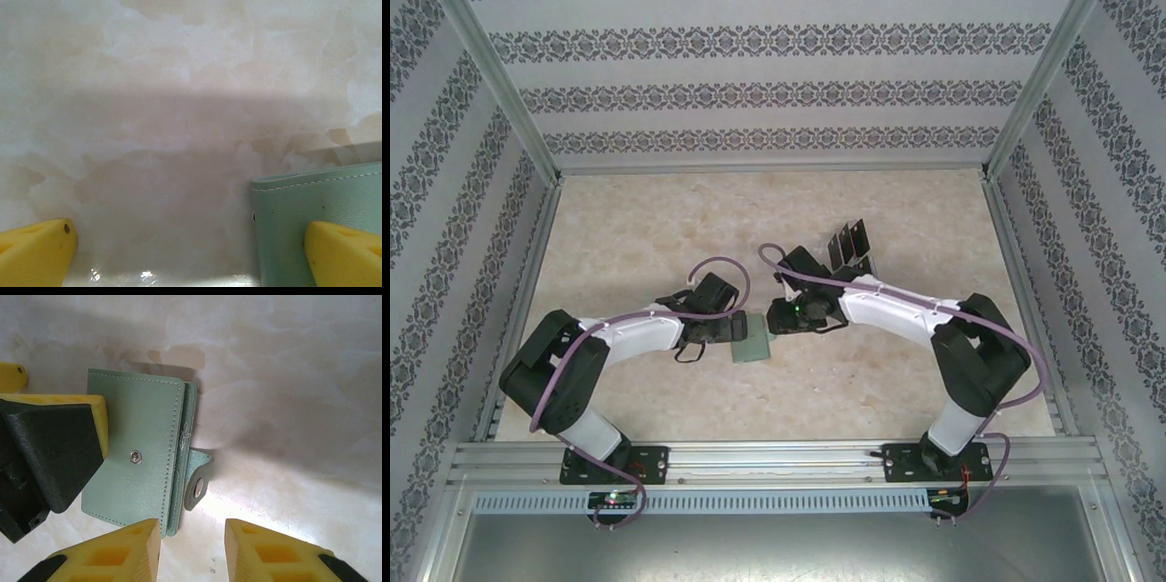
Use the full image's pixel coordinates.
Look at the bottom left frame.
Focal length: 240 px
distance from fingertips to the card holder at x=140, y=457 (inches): 2.8
